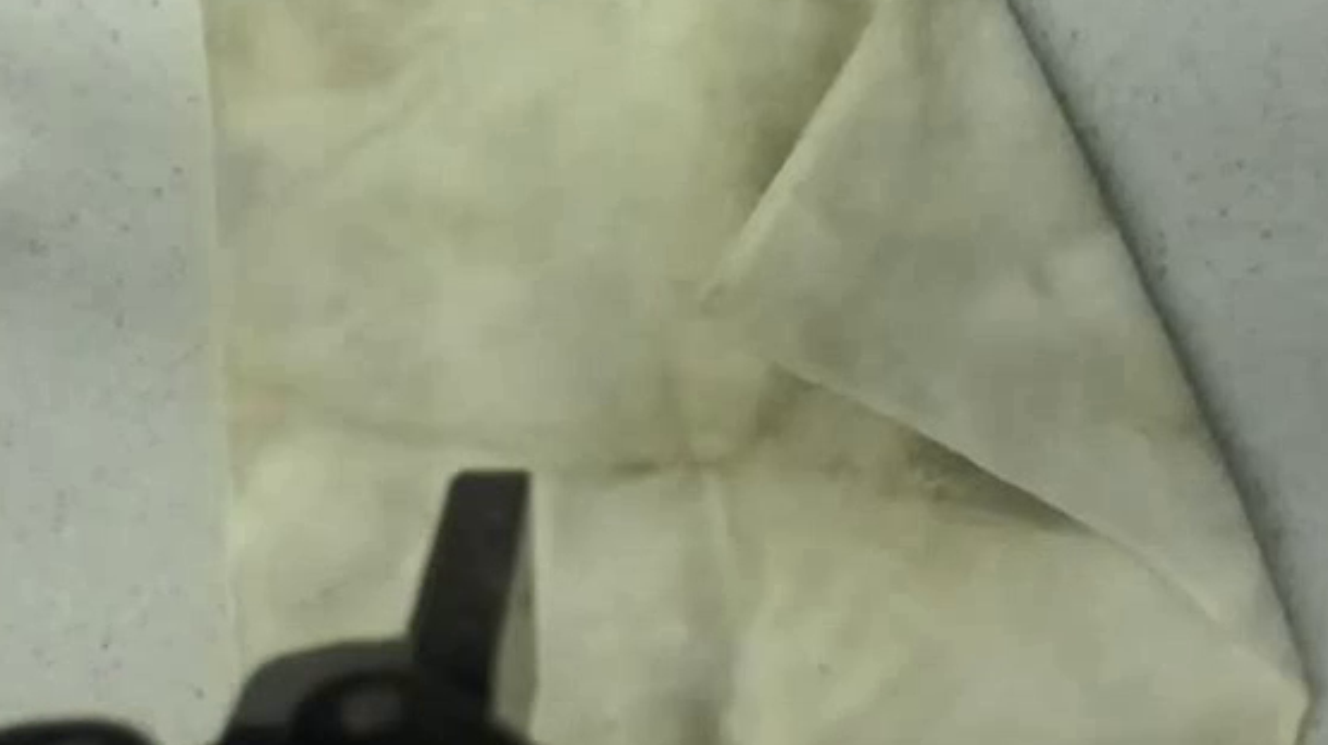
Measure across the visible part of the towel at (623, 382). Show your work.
Real size ≈ 24.1 cm
Opposite edges: (219, 399), (1182, 360)
Size in pixels = √((1182 - 219)² + (399 - 360)²) = 964 px
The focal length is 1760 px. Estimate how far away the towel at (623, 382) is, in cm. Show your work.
Distance from the camera = focal length × real size / size in pixels = 1760 × 24.1 / 964 = 44.0 cm
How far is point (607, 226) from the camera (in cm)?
42.4
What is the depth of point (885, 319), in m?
0.424
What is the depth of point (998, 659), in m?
0.463
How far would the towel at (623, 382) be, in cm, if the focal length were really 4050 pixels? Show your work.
Distance from the camera = focal length × real size / size in pixels = 4050 × 24.1 / 964 = 101.2 cm
